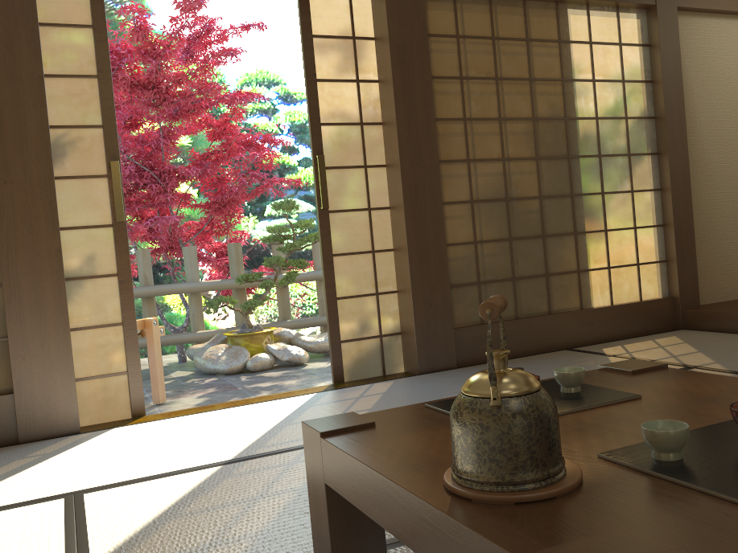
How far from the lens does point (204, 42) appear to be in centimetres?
777

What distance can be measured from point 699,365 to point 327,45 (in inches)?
105

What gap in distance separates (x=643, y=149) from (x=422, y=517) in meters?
4.36

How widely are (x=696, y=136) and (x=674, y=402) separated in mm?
4085

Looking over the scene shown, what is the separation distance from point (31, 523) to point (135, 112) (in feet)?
17.3

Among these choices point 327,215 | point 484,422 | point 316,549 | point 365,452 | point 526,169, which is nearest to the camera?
point 484,422

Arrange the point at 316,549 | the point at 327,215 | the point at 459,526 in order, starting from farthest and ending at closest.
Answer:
the point at 327,215
the point at 316,549
the point at 459,526

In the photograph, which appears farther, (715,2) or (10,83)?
(715,2)

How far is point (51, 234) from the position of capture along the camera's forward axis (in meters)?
3.33

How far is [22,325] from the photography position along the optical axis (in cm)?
328

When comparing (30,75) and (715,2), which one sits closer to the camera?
(30,75)

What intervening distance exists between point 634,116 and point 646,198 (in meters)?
0.57

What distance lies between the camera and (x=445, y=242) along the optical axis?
13.6 ft

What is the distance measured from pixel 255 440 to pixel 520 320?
6.81ft

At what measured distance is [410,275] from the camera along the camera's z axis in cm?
406

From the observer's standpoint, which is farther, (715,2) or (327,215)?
(715,2)

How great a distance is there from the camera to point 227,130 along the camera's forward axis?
7.33 m

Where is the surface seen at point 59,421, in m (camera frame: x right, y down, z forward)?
(-1.43, 0.67, 3.34)

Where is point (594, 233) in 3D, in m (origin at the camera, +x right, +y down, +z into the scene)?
(1.49, -0.29, 4.70)

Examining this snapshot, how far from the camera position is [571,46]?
4630 mm

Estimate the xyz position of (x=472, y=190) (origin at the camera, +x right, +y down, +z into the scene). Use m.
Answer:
(0.63, -0.52, 4.33)

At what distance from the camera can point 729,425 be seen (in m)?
1.30

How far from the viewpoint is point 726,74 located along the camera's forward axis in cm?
516
